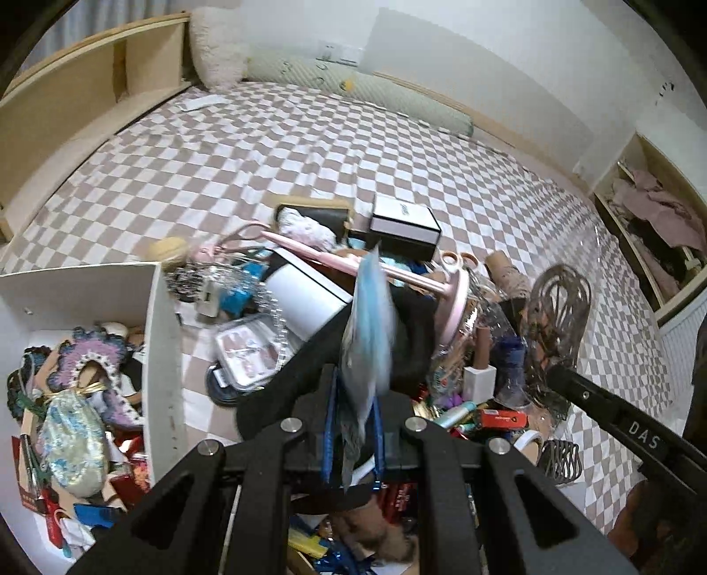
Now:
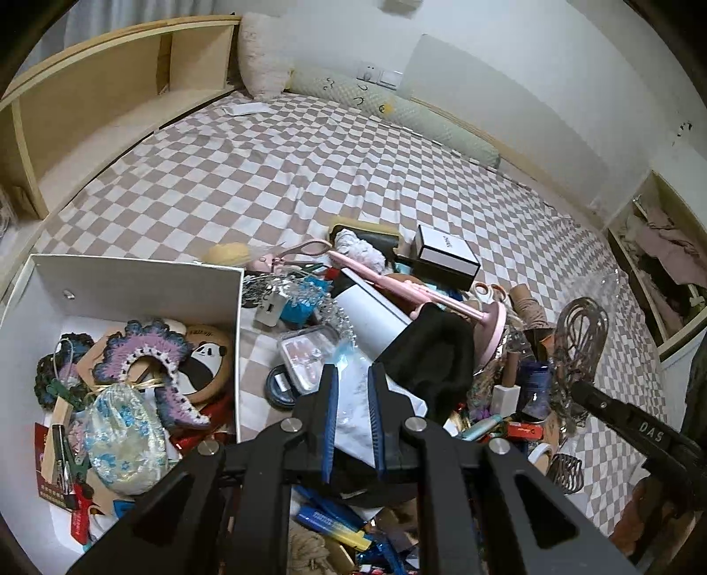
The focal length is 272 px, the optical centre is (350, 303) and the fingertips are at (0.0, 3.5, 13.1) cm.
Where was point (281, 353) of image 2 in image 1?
[217, 347]
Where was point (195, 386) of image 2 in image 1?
[135, 387]
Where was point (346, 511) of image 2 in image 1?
[295, 517]
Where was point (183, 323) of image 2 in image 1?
[125, 325]
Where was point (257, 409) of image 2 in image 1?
[201, 407]
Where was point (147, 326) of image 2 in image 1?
[91, 331]
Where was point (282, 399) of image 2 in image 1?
[223, 395]
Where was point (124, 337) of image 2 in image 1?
[72, 345]
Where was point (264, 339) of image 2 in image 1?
[206, 333]
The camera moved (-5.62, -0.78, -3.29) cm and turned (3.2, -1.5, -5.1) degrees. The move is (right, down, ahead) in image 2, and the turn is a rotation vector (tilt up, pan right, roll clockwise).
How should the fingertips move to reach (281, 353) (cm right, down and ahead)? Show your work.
Same point in image 1: (217, 347)
Lens distortion: too large to triangulate
Estimated depth ≈ 27.2 cm
Right of the camera ≈ -7.2 cm
Down from the camera ≈ 5.2 cm
From the fingertips = (right, down, depth) − fingertips = (-7.2, 5.2, 27.2) − (0.0, 3.5, 13.1) = (-7.2, 1.7, 14.1) cm
Between the fingers? no
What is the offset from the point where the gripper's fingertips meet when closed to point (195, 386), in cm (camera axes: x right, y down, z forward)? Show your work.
Same point in image 1: (135, 387)
Lens distortion: too large to triangulate
Estimated depth ≈ 22.2 cm
Right of the camera ≈ -15.0 cm
Down from the camera ≈ 8.0 cm
From the fingertips = (right, down, depth) − fingertips = (-15.0, 8.0, 22.2) − (0.0, 3.5, 13.1) = (-15.0, 4.5, 9.1) cm
Between the fingers? no
